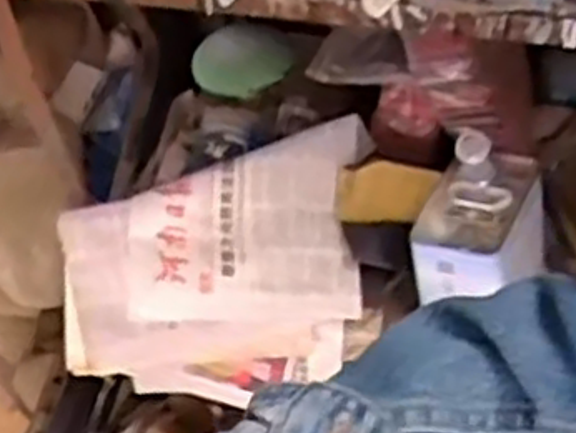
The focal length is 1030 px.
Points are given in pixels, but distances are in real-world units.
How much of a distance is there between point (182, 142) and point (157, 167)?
5.1 cm

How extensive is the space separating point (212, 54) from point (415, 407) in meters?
0.980

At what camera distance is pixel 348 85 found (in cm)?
134.1

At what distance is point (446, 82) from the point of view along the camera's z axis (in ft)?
4.154

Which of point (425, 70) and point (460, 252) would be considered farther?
point (425, 70)

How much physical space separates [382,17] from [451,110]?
383 mm

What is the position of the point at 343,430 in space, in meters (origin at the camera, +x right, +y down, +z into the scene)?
(0.021, 0.079, 0.387)

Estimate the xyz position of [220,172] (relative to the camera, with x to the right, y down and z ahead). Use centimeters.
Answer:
(-8.0, -5.4, 125.3)

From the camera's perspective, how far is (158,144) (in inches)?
57.77

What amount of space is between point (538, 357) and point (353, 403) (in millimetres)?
78

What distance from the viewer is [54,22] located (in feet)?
5.560

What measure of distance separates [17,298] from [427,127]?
1.963 feet

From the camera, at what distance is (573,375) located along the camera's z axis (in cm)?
40.0

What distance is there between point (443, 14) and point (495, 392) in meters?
0.559

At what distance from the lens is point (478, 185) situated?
119.0 centimetres

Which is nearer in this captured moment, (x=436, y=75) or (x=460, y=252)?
(x=460, y=252)

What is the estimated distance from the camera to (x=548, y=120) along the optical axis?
1.377 metres

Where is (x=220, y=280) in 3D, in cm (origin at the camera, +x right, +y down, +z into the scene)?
(-7.6, 7.3, 121.3)

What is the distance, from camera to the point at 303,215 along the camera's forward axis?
125.3cm

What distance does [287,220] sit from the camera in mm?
1248
